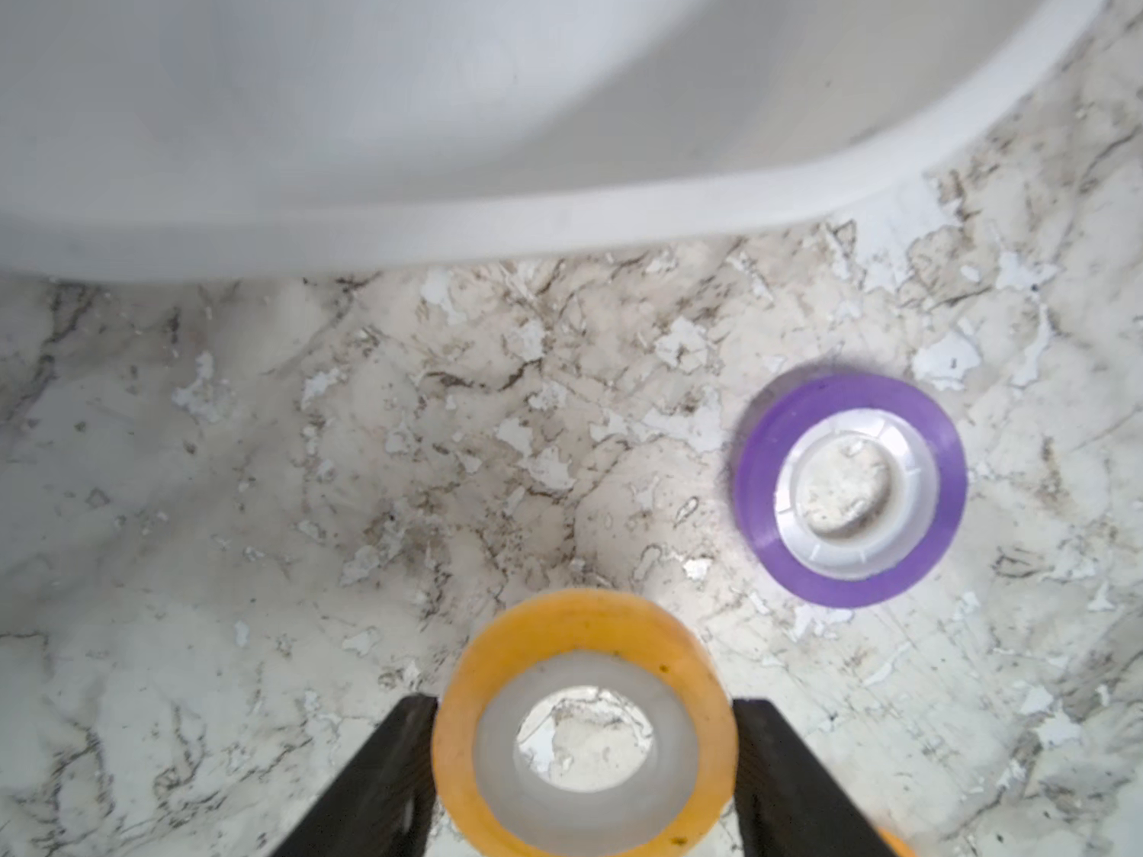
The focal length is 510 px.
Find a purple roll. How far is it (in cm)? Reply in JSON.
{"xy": [829, 396], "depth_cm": 11.8}
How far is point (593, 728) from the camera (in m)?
0.138
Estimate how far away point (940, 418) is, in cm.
11.9
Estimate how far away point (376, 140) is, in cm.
10.8
